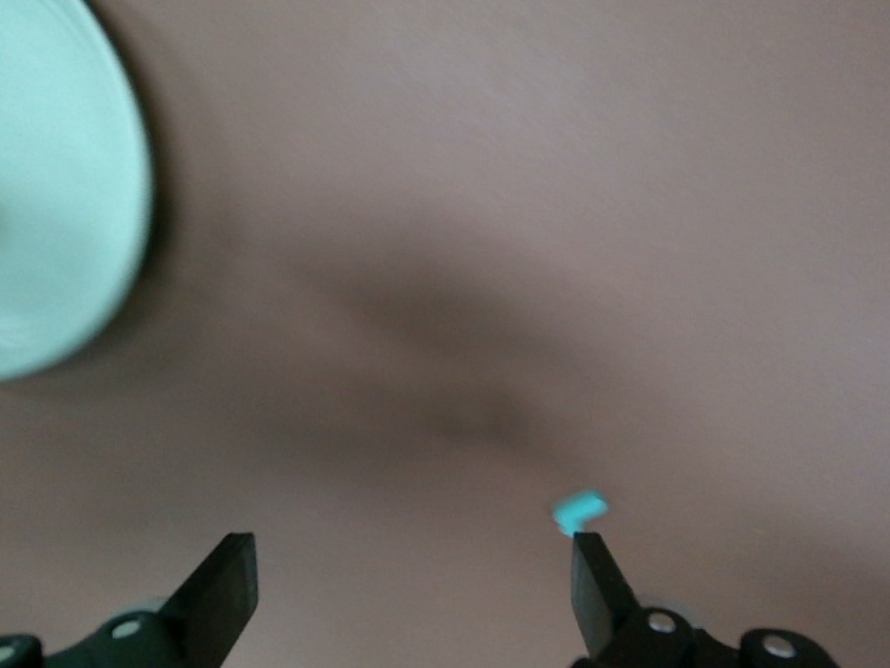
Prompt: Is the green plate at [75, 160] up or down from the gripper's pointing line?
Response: Up.

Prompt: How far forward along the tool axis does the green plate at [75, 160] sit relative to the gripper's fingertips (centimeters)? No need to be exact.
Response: 8 centimeters.

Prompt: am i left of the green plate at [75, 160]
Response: No.

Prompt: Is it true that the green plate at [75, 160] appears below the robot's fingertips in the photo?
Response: No.

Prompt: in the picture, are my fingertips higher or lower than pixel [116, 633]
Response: Higher.

